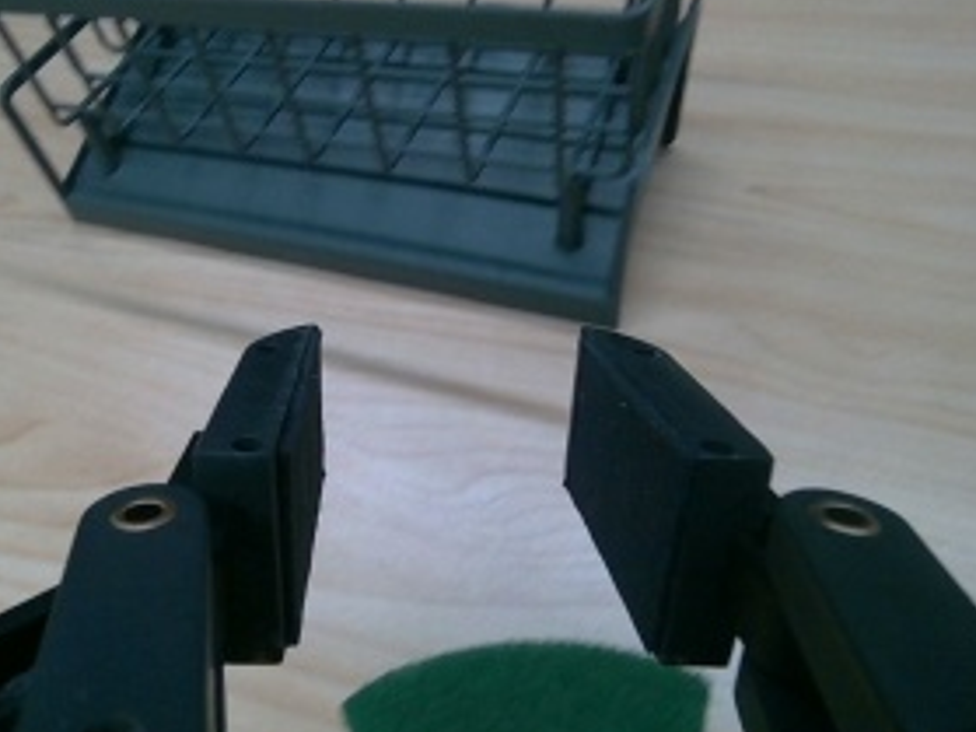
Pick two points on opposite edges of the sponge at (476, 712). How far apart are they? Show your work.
True size ≈ 7.2 cm
Opposite edges: (344, 712), (704, 712)
Size in pixels = 704 − 344 = 360 px
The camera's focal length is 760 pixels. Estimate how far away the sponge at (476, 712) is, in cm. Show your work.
Distance = focal length × true size / size in pixels = 760 × 7.2 / 360 = 15.2 cm
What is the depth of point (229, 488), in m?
0.075
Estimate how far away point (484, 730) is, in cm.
15.2
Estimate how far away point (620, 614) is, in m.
0.188
